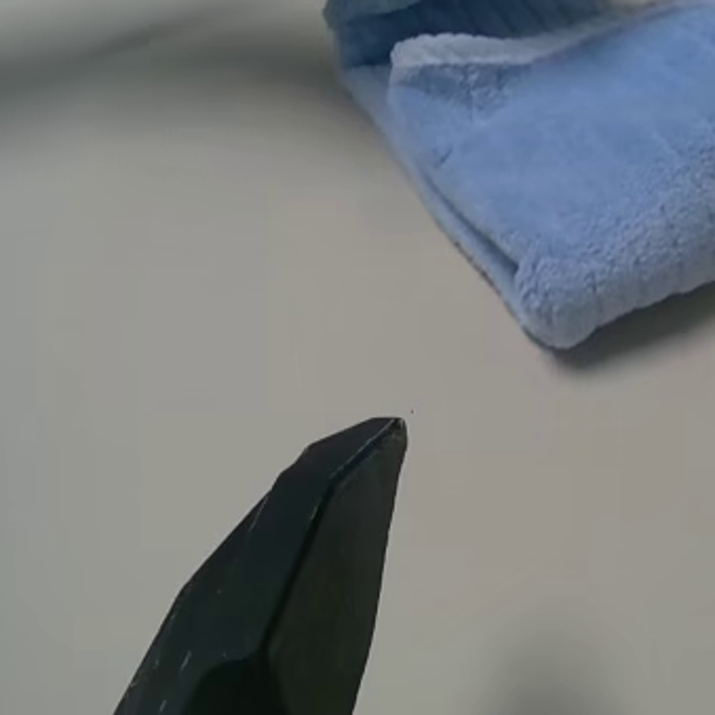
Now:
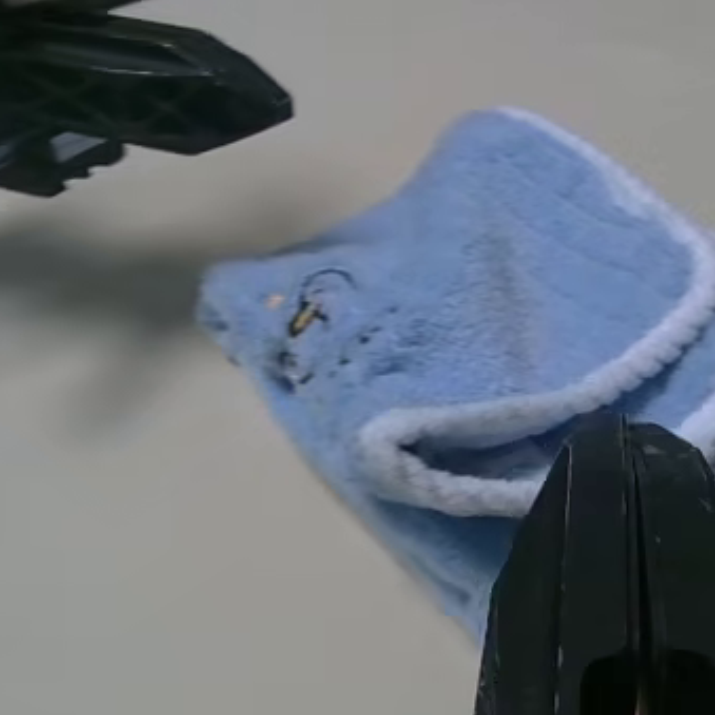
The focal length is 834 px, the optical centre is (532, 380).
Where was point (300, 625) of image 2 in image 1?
[398, 313]
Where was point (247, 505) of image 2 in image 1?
[361, 224]
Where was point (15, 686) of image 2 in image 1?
[177, 324]
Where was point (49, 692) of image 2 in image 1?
[202, 331]
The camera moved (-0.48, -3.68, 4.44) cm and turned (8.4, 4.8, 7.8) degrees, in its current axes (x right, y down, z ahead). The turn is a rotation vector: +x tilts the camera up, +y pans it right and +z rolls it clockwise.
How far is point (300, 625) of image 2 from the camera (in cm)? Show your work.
In image 1: (398, 313)
Lens distortion: small
Without the rotation = (398, 313) rotated by (-8.4, -4.8, -7.8) degrees = (326, 459)
Parallax in y = 459 − 625 = -166 px
Pixels from centre = 459 − 380 = 79 px
Depth = (focal length × move down − pixels from centre × move ahead) / parallax = (834 × (-3.68) − 79 × 4.44) / (-166) = (-3069.12 − 350.76) / (-166) = -3419.88 / (-166) = 20.6 cm
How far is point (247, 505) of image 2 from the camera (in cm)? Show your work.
In image 1: (361, 224)
Lens distortion: small
Without the rotation = (361, 224) rotated by (-8.4, -4.8, -7.8) degrees = (278, 375)
Parallax in y = 375 − 505 = -130 px
Pixels from centre = 375 − 380 = -5 px
Depth = (focal length × move down − pixels from centre × move ahead) / parallax = (834 × (-3.68) − (-5) × 4.44) / (-130) = (-3069.12 − (-22.2)) / (-130) = -3046.92 / (-130) = 23.4 cm
